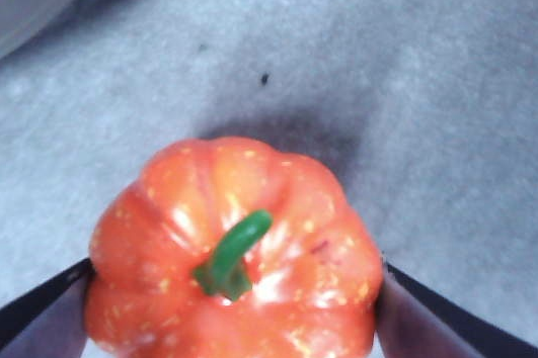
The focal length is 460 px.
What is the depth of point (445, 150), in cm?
15.8
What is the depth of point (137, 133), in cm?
16.4
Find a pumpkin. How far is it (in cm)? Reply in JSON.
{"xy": [234, 334], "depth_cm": 9.6}
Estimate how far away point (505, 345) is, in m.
0.073
